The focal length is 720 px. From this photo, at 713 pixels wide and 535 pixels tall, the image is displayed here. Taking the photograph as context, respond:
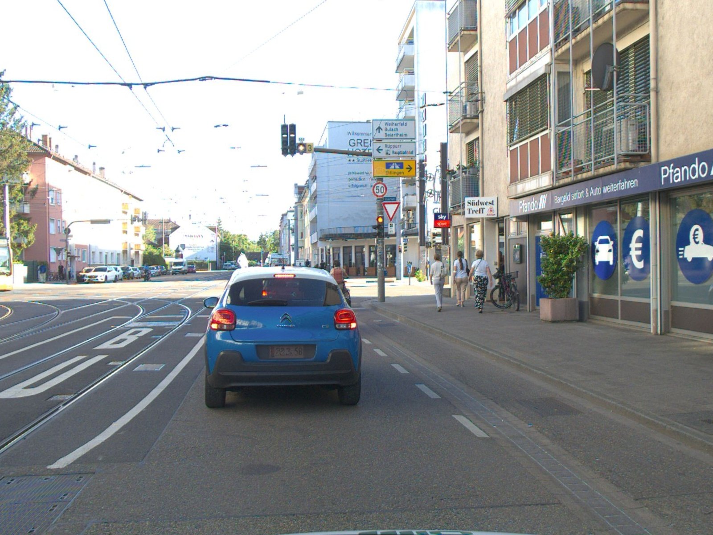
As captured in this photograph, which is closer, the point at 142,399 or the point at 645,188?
the point at 142,399

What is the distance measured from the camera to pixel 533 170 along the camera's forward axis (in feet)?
57.7

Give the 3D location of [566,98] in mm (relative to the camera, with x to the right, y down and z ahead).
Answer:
(4836, -3711, 16417)

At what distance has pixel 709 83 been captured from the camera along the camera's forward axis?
37.4 ft

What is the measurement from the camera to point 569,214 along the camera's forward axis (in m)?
17.1

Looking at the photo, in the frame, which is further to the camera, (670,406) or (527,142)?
(527,142)

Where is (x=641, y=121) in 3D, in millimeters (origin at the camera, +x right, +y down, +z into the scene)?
(5327, -2593, 13278)

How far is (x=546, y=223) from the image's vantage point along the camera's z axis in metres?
19.2

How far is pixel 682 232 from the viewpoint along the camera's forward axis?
40.6 feet

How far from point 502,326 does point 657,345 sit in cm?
447

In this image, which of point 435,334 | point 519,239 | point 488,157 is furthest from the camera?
point 488,157

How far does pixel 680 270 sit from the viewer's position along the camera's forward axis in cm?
1276

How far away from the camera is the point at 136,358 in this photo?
39.0 feet

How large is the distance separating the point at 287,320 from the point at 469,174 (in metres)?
17.1

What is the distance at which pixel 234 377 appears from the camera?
24.0 feet

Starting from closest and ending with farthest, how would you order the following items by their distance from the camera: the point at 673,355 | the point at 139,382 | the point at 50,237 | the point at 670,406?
the point at 670,406, the point at 139,382, the point at 673,355, the point at 50,237

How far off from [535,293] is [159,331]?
9.71 meters

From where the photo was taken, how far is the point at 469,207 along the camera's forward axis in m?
22.3

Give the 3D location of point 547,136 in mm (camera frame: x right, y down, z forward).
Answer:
(4441, -2904, 16556)

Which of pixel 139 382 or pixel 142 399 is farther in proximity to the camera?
pixel 139 382

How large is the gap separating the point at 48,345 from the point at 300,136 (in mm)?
15260

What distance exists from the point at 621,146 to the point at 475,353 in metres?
4.69

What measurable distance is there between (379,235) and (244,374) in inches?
2478
